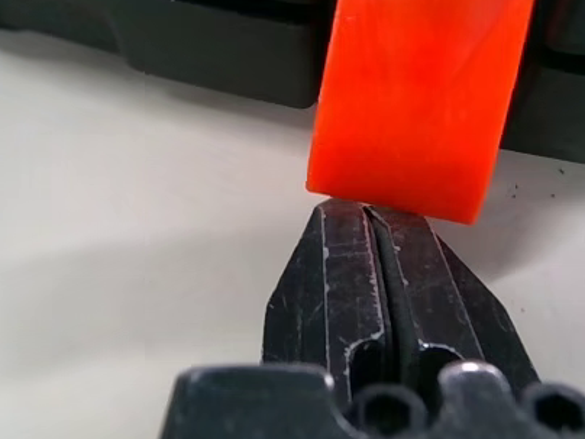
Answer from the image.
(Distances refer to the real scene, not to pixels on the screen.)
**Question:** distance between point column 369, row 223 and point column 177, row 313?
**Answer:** The estimated distance from point column 177, row 313 to point column 369, row 223 is 1.8in.

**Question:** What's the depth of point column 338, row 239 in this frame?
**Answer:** Measured from the camera, point column 338, row 239 is 3.2in away.

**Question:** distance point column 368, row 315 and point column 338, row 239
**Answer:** The Euclidean distance from point column 368, row 315 to point column 338, row 239 measures 0.7in.

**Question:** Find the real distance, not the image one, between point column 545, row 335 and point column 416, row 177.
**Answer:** Point column 416, row 177 lies at a distance from point column 545, row 335 of about 1.7in.

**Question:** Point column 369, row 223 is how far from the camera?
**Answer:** Point column 369, row 223 appears at a camera distance of 3.4in.

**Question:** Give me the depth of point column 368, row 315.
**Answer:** Point column 368, row 315 sits 2.6in from the camera.

